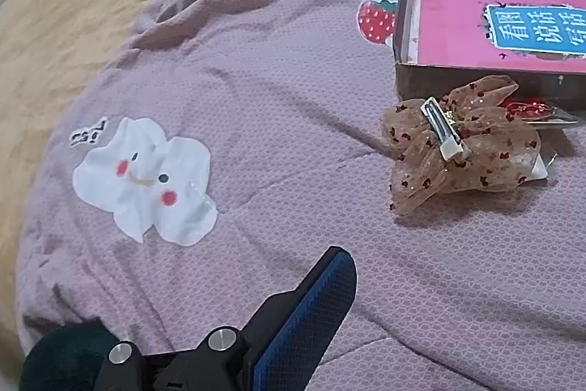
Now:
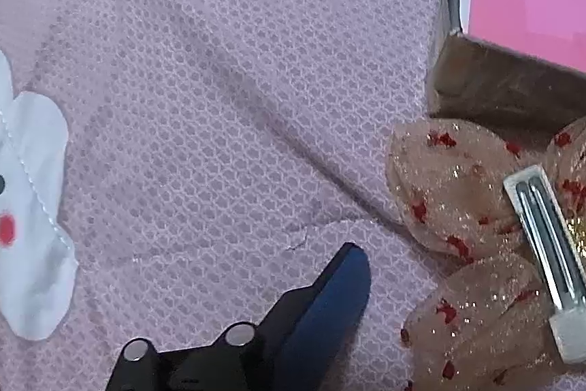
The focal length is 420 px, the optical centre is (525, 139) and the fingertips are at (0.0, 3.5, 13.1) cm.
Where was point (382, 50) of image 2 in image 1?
[375, 88]
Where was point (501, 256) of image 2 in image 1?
[422, 133]
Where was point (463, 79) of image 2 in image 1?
[407, 83]
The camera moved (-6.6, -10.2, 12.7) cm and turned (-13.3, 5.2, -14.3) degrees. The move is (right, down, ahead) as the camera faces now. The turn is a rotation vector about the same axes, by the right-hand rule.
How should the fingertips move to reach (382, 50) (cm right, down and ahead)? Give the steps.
Same point in image 1: (375, 88)
Lens distortion: small
Corrected for the turn = (375, 88) rotated by (13.3, -5.2, 14.3) degrees = (351, -65)
Shift in y = -65 - 50 = -115 px
Pixels from centre = -65 - 139 = -204 px
Depth = (focal length * move down - pixels from centre * move ahead) / shift = (420 * (-10.2) - (-204) * 12.7) / (-115) = (-4284 - (-2590.8)) / (-115) = -1693.2 / (-115) = 14.7 cm
Right of the camera ≈ -5.3 cm
Down from the camera ≈ -3.3 cm
From the fingertips = (right, down, depth) - fingertips = (-5.3, -3.3, 14.7) - (0.0, 3.5, 13.1) = (-5.3, -6.8, 1.6) cm
If I closed now, would that point be between the fingertips? no
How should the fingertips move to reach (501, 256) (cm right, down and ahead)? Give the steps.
Same point in image 1: (422, 133)
Lens distortion: small
Corrected for the turn = (422, 133) rotated by (13.3, -5.2, 14.3) degrees = (394, 0)
Shift in y = 0 - 256 = -256 px
Pixels from centre = 0 - 139 = -139 px
Depth = (focal length * move down - pixels from centre * move ahead) / shift = (420 * (-10.2) - (-139) * 12.7) / (-256) = (-4284 - (-1765.3)) / (-256) = -2518.7 / (-256) = 9.8 cm
Right of the camera = (x - centre x) * depth / focal length = (501 - 525) * 9.8 / 420 = -0.6 cm
Down from the camera = (y - centre y) * depth / focal length = (256 - 139) * 9.8 / 420 = 2.7 cm
From the fingertips = (right, down, depth) - fingertips = (-0.6, 2.7, 9.8) - (0.0, 3.5, 13.1) = (-0.6, -0.8, -3.3) cm
If I closed now, would that point be between the fingertips? maybe
